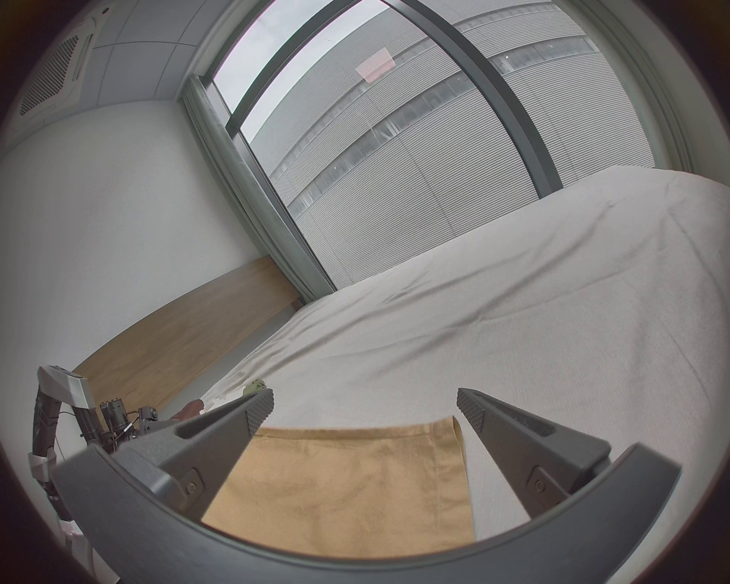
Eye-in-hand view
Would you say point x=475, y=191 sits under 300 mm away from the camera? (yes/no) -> no
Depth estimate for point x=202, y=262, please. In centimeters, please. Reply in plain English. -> The distance between the lens and point x=202, y=262 is 100.1 cm.
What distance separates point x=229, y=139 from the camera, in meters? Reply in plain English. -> Relative to the camera, point x=229, y=139 sits at a depth of 1.013 m.
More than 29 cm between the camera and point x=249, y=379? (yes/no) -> yes
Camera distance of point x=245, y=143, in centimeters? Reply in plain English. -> Along the camera's viewing axis, point x=245, y=143 is 117.4 cm out.
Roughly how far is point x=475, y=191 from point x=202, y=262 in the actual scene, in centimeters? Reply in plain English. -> The segment joining point x=475, y=191 and point x=202, y=262 has a length of 158.6 cm.
